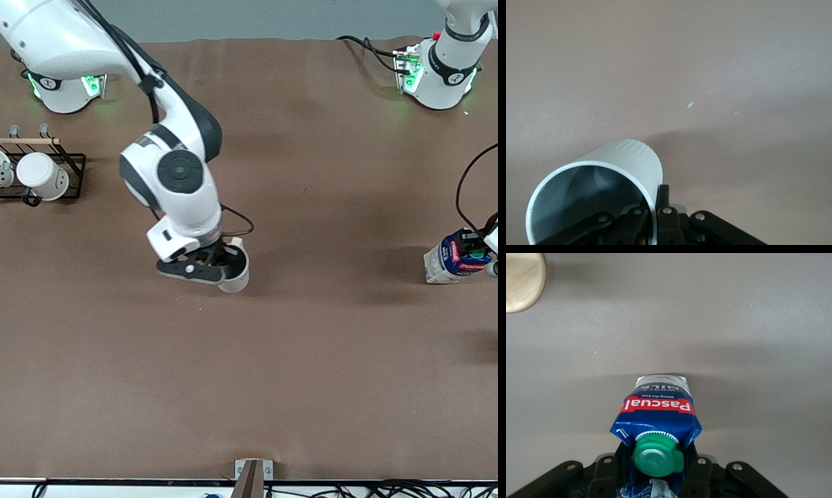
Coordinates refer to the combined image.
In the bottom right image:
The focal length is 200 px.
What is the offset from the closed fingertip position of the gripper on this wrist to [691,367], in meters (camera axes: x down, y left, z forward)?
(-0.078, -0.044, 0.149)

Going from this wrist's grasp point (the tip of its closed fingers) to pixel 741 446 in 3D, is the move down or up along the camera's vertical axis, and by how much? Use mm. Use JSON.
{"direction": "down", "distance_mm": 58}

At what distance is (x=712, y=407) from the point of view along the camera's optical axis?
0.328 metres

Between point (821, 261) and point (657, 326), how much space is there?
0.256 m

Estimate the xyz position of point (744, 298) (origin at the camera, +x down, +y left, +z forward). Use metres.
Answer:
(-0.119, -0.110, 0.293)

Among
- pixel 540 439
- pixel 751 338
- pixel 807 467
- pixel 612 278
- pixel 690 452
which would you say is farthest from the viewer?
pixel 807 467

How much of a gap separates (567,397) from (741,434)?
0.298 metres

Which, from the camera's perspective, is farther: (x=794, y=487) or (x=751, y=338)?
(x=794, y=487)

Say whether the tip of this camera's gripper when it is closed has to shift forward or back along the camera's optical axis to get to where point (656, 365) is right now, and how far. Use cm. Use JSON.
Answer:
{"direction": "forward", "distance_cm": 14.7}

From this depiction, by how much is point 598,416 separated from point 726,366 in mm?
225

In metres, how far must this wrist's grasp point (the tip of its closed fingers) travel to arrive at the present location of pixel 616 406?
0.180

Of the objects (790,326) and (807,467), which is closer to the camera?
(790,326)

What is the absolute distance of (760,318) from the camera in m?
0.300

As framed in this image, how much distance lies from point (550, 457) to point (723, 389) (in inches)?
12.56

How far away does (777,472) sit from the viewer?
1.173 feet

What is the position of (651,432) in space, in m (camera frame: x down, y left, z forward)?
(0.037, 0.013, 0.134)

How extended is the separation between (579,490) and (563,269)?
0.296 meters

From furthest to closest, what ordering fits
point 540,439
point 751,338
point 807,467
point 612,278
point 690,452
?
1. point 807,467
2. point 540,439
3. point 751,338
4. point 612,278
5. point 690,452

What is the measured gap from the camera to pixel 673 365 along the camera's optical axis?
1.025 feet

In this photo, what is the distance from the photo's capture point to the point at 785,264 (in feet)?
0.934

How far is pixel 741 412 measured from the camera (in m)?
0.331

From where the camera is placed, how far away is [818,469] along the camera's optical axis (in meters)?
0.358

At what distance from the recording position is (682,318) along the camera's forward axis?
298mm

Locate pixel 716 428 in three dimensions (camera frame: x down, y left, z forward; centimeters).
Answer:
(8.7, -7.9, 33.7)

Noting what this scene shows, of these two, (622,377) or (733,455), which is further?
(733,455)

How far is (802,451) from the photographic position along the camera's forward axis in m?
0.350
